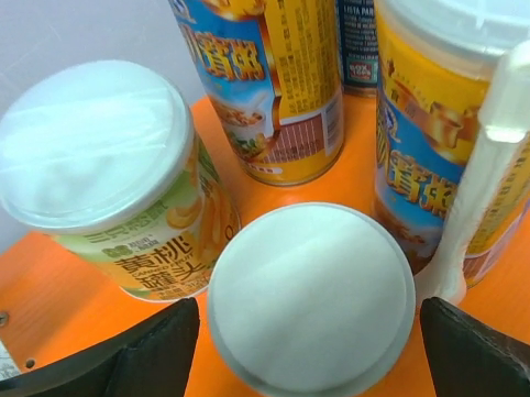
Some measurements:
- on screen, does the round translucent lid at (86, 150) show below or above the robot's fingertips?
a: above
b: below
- a
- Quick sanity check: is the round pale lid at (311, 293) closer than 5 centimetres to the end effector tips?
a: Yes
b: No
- a
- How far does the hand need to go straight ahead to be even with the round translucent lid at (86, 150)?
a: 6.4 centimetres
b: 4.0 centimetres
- b
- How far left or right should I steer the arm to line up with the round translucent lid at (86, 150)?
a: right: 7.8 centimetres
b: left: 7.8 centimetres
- b
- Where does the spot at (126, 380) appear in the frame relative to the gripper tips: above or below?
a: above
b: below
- b
